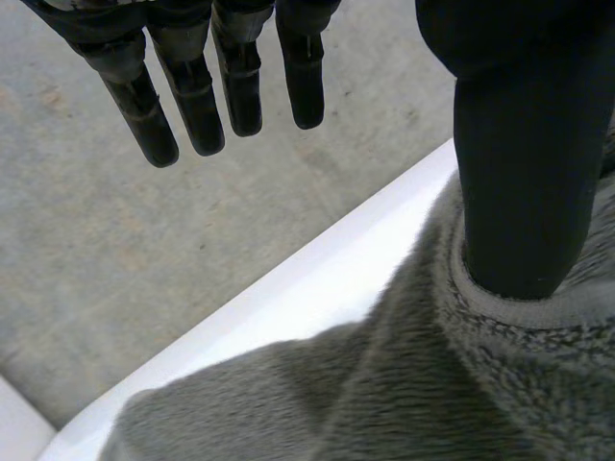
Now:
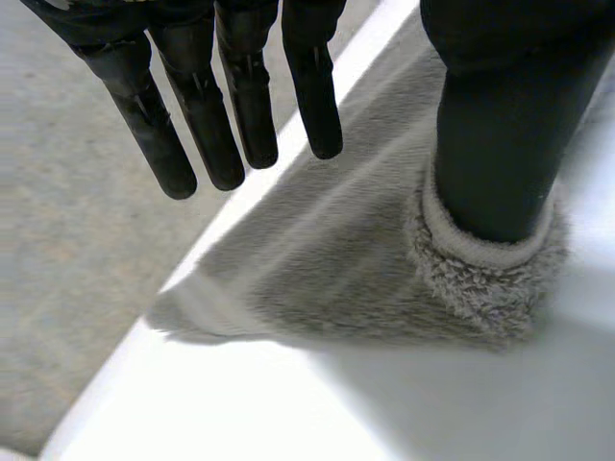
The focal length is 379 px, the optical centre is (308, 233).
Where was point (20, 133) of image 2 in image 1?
[132, 153]
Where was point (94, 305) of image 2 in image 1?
[144, 316]
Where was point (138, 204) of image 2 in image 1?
[209, 237]
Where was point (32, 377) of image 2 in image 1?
[78, 360]
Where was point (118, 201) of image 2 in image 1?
[192, 230]
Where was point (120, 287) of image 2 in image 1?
[170, 306]
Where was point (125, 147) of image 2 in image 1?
[213, 183]
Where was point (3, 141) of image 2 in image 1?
[117, 157]
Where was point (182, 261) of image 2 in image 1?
[231, 300]
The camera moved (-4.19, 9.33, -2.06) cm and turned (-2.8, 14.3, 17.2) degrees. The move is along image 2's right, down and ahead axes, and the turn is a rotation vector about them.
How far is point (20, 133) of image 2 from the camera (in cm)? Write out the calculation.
Match in image 1: (132, 153)
Lens distortion: small
Without the rotation = (132, 153) rotated by (2.8, -14.3, -17.2) degrees = (-26, 200)
Disparity in y = 200 - 133 = 67 px
Pixels from centre = 200 - 233 = -33 px
Depth = (focal length * move down - pixels from centre * move ahead) / disparity = (379 * 9.33 - (-33) * (-2.06)) / 67 = (3536.07 - 67.98) / 67 = 3468.09 / 67 = 51.8 cm
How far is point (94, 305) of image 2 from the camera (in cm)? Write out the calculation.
Match in image 1: (144, 316)
Lens distortion: small
Without the rotation = (144, 316) rotated by (2.8, -14.3, -17.2) degrees = (56, 373)
Disparity in y = 373 - 305 = 68 px
Pixels from centre = 373 - 233 = 140 px
Depth = (focal length * move down - pixels from centre * move ahead) / disparity = (379 * 9.33 - 140 * (-2.06)) / 68 = (3536.07 - (-288.4)) / 68 = 3824.47 / 68 = 56.2 cm
